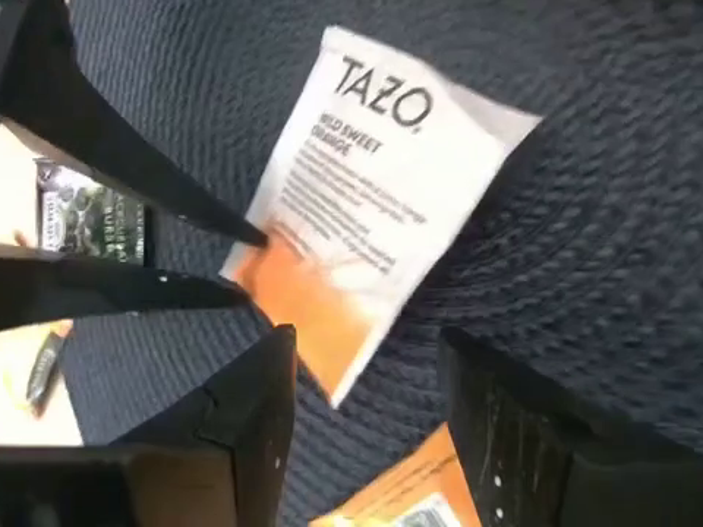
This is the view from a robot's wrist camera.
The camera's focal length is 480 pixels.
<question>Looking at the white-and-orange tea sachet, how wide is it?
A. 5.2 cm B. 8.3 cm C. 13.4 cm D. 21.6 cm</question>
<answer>B</answer>
